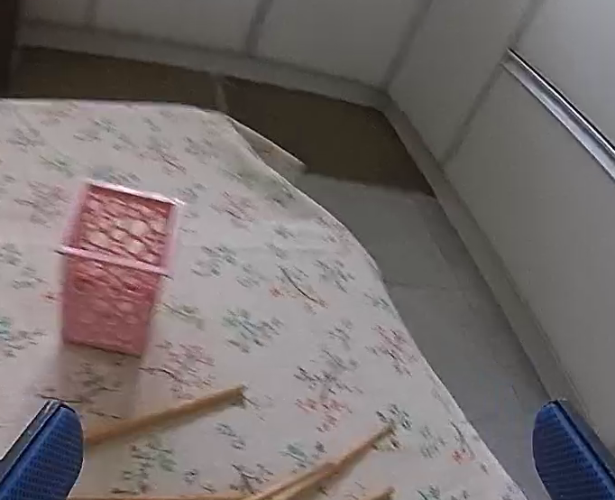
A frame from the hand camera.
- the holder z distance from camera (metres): 0.348
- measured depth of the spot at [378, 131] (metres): 1.550
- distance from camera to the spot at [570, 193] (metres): 0.876
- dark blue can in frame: 0
